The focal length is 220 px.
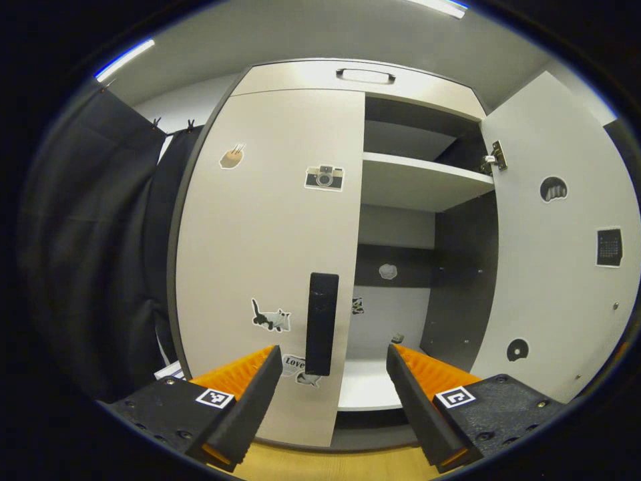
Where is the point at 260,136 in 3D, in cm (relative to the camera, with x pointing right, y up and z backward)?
(-9.5, 17.9, -28.2)

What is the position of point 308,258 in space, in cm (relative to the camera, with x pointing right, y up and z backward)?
(-1.5, -2.4, -25.8)

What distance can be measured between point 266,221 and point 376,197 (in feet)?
0.99

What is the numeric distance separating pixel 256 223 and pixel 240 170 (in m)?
0.10

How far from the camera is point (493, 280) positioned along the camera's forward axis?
273 mm

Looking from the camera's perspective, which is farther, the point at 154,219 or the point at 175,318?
the point at 154,219

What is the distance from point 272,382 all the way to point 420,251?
1.820 feet

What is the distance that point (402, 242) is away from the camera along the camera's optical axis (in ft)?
1.87

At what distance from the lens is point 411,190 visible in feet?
1.30

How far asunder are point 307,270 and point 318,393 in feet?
0.72

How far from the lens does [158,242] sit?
82.3 cm

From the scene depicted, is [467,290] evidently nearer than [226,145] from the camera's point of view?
No

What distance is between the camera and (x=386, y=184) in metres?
0.38

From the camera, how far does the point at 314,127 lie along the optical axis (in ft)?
0.92

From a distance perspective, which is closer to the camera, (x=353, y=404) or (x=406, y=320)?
(x=353, y=404)

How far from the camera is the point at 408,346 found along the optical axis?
0.54 meters

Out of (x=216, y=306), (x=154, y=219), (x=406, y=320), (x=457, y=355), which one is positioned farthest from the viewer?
(x=154, y=219)

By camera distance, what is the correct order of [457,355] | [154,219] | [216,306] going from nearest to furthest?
[216,306] → [457,355] → [154,219]

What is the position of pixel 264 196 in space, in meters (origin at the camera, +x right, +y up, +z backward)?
(-0.075, 0.066, -0.270)

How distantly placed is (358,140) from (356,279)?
42.5 centimetres

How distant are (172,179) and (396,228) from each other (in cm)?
107.9

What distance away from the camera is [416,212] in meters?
0.57

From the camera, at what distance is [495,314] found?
0.801ft
